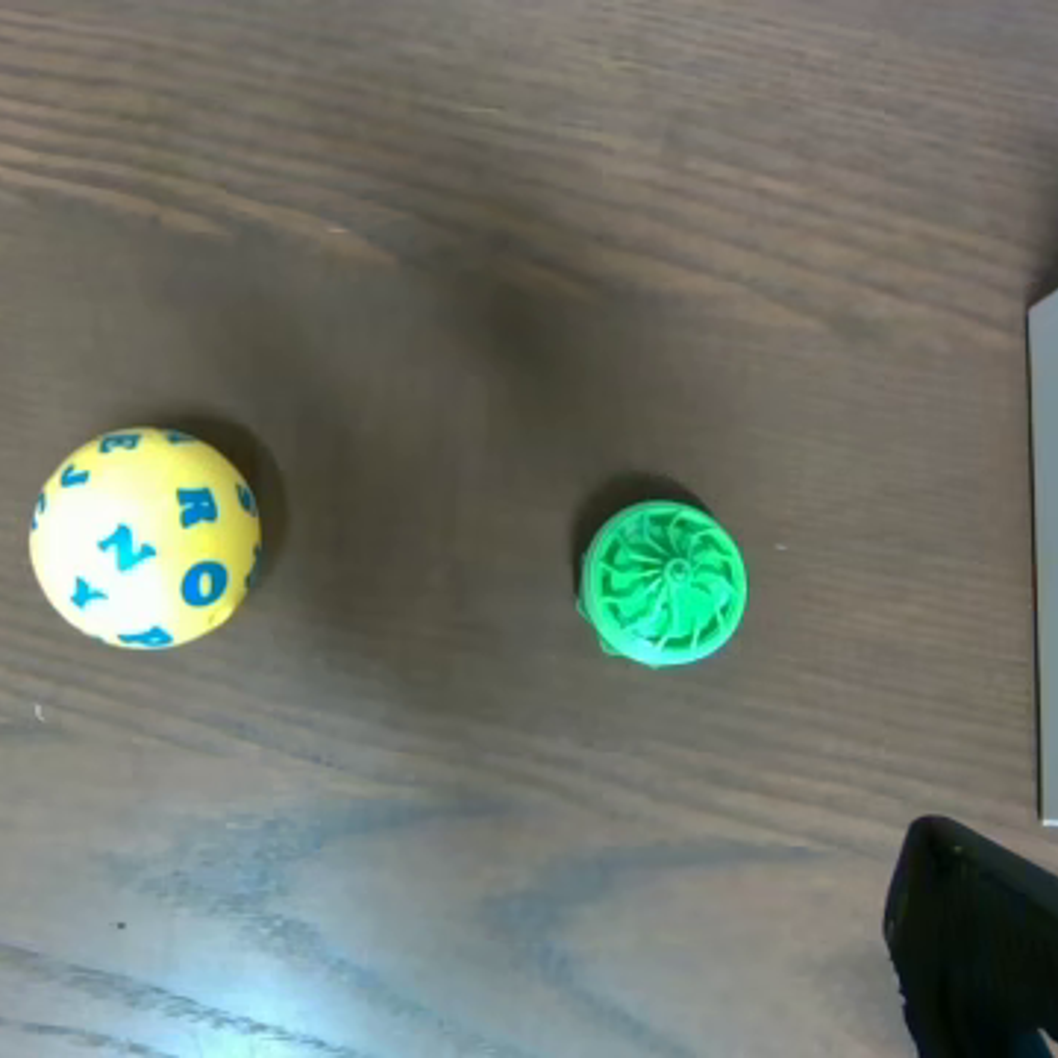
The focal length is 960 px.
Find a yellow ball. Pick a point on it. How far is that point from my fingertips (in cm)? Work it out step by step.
Where the fingertips would meet: pixel (410, 868), depth: about 9.5 cm
Yellow ball: pixel (142, 527), depth: about 25.7 cm
Ahead = object depth - fingertip depth = 25.7 - 9.5 = 16.2 cm
Right of the fingertips: about -7.4 cm
Down from the fingertips: about -3.5 cm
Straight-line distance = sqrt(ahead^2 + right^2 + down^2) = sqrt(16.2^2 + (-7.4)^2 + (-3.5)^2) = 18.2 cm
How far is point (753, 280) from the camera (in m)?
0.351
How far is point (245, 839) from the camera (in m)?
0.300
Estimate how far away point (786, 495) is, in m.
0.333
